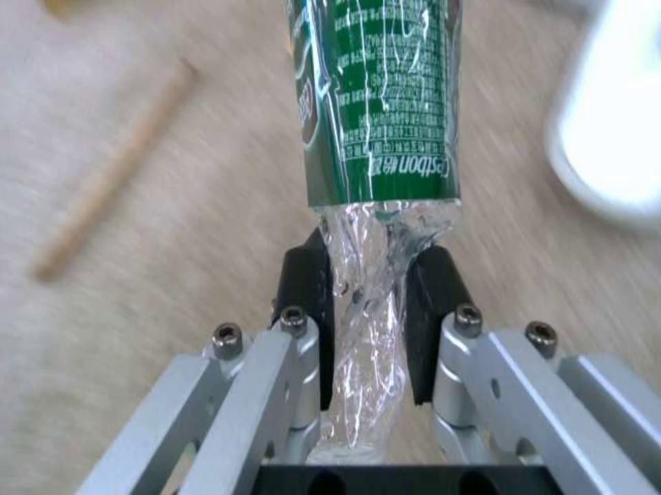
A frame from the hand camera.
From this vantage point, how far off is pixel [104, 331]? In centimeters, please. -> approx. 31.3 cm
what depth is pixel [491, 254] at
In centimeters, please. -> approx. 25.6 cm
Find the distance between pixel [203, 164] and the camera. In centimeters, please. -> approx. 39.5 cm
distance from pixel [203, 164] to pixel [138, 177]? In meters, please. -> approx. 0.087 m
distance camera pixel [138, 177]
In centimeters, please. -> approx. 40.9 cm
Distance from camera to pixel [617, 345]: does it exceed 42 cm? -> no
